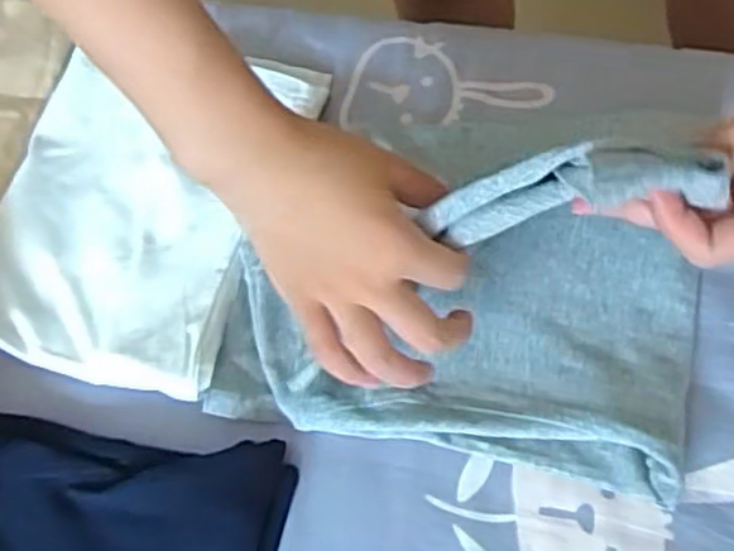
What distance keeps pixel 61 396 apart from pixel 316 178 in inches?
8.77

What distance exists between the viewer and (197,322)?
1.512ft

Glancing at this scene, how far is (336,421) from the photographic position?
1.441ft

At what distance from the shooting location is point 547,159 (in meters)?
0.346

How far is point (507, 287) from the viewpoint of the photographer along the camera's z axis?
454 millimetres

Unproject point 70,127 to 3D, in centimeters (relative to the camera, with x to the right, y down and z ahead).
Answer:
(-18.6, -9.3, 53.4)

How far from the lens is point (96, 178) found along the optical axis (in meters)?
0.520

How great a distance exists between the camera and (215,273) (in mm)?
476

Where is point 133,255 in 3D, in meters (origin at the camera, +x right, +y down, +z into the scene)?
(-0.136, -0.011, 0.494)

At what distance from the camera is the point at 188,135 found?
0.342 metres

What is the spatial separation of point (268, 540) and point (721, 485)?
0.741ft

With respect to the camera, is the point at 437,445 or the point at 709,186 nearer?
the point at 709,186

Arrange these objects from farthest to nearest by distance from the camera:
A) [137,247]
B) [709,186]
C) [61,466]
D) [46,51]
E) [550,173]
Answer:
[46,51]
[137,247]
[61,466]
[550,173]
[709,186]

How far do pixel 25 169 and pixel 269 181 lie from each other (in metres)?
0.246

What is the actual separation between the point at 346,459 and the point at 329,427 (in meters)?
0.019

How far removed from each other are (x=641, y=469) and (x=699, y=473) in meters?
0.030

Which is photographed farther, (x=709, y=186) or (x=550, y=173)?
(x=550, y=173)

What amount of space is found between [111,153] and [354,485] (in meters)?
0.254

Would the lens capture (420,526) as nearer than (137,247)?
Yes

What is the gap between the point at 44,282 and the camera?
0.498 m

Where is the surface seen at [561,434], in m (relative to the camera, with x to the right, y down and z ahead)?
(0.097, 0.079, 0.413)

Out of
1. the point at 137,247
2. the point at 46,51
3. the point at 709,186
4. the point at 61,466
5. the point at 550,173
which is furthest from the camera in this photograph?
the point at 46,51

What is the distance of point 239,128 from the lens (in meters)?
0.343
